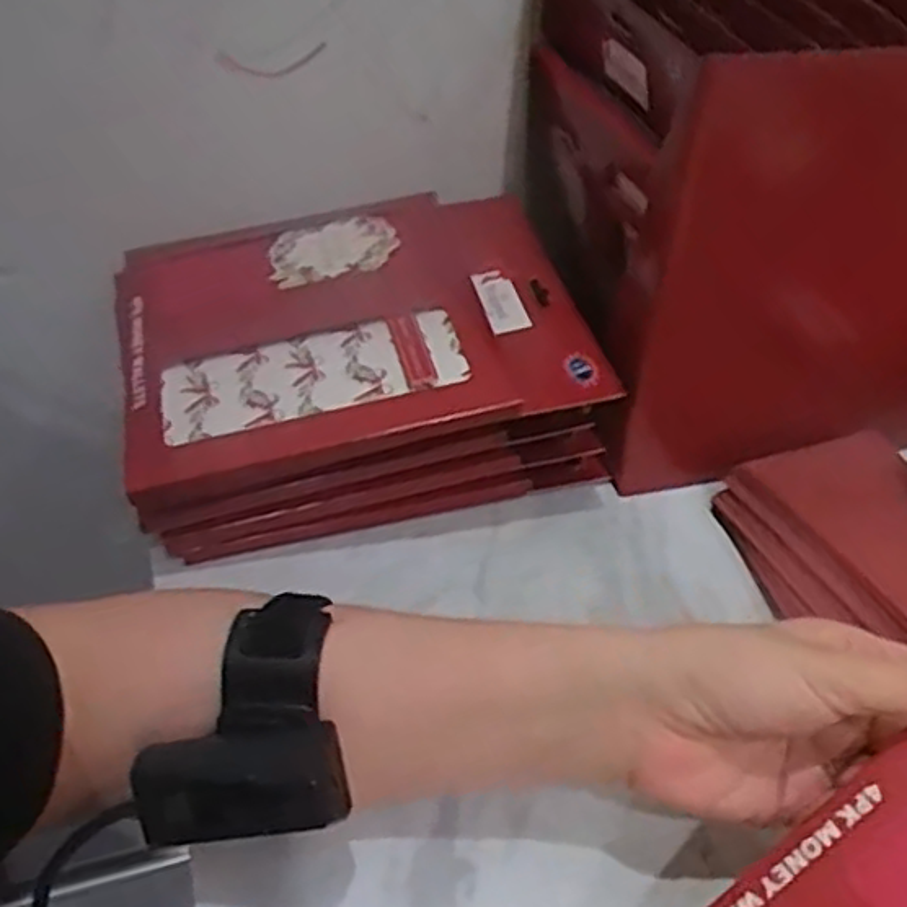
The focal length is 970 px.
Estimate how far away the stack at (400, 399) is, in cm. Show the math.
Opposite edges: (124, 488), (622, 386)
Actual span: about 28.2 cm
Span in pixels = sqrt((622 - 124)^2 + (488 - 386)^2) = 508 px
Distance = focal length * actual span / span in pixels = 970 * 28.2 / 508 = 53.8 cm
